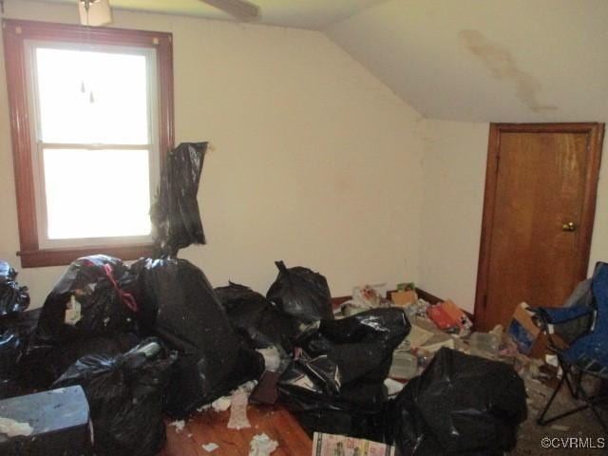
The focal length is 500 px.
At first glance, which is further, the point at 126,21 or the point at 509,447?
the point at 126,21

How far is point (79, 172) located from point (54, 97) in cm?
47

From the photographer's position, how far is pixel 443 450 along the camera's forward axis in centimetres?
192

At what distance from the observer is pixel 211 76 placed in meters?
3.32

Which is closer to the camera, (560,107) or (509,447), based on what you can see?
(509,447)

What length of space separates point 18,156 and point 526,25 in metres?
2.84

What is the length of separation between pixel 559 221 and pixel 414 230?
136cm

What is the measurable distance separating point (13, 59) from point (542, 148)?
3.14 meters

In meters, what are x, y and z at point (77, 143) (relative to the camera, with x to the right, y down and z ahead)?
(-1.41, -0.52, 3.12)

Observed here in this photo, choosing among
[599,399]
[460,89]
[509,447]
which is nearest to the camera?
[509,447]

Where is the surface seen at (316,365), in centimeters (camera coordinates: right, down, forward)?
(6, 61, 222)

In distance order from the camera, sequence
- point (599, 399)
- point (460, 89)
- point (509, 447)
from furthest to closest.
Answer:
point (460, 89) → point (599, 399) → point (509, 447)

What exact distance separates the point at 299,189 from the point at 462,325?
1.53 m

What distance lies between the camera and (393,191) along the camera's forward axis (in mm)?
4031

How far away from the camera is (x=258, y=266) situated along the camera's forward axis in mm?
3717

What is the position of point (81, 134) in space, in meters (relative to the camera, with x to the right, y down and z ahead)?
(-1.39, -0.59, 3.14)

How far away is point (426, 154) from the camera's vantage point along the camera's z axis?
13.2ft

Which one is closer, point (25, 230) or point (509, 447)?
point (509, 447)

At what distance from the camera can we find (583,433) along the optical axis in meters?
2.43

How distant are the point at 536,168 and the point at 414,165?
1127 mm

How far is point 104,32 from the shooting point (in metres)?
3.01

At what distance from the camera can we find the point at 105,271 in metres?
2.57

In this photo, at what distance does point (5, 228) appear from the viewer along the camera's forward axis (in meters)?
3.05
